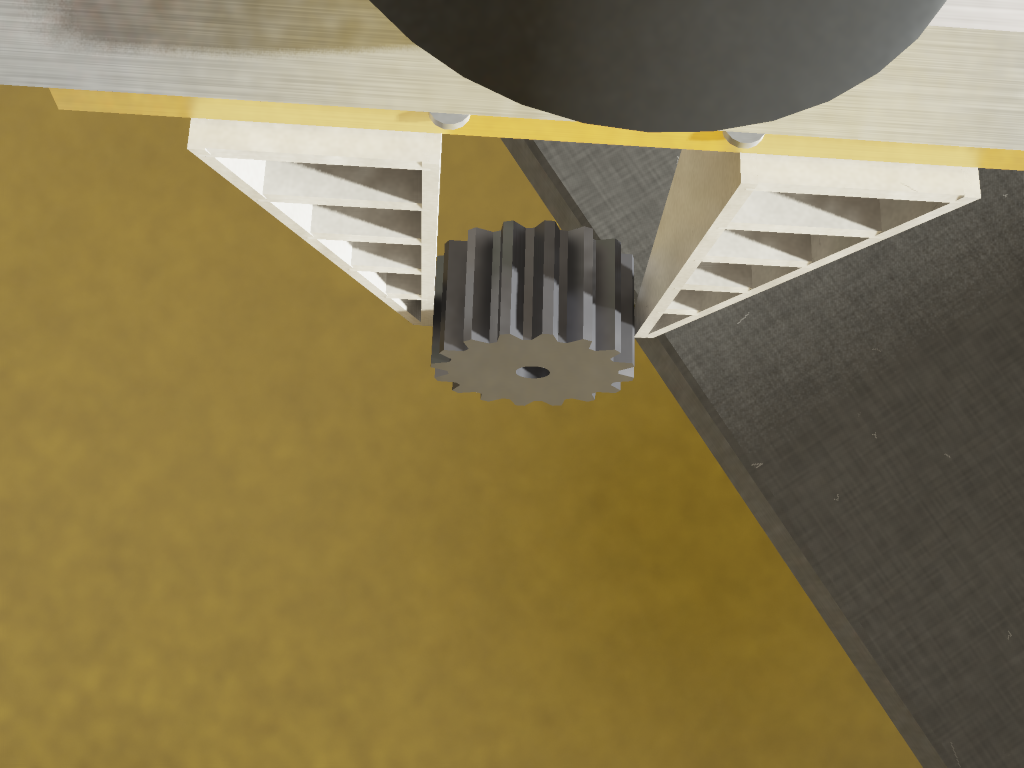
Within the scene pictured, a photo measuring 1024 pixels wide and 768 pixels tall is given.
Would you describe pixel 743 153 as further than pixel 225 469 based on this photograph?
No

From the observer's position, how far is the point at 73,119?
1386 millimetres

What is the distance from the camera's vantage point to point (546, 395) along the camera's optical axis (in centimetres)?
24.0

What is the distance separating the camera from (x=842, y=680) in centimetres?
128.1

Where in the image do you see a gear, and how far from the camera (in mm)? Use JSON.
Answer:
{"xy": [534, 314], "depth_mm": 216}

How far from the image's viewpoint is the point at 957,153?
0.15m

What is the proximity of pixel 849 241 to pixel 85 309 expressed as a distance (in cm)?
126.4

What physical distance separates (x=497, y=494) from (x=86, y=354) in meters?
0.44

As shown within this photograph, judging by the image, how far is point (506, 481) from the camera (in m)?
1.31

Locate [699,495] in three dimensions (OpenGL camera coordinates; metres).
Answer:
(0.188, -0.112, -1.315)

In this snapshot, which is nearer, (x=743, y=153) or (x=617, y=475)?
(x=743, y=153)

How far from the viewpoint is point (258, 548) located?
1299 millimetres

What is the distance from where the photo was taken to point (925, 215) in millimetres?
164

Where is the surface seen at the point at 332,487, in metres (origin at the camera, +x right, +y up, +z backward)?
(-0.179, -0.103, -1.312)

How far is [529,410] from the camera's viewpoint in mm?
1330

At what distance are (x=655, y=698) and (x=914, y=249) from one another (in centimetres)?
94.6
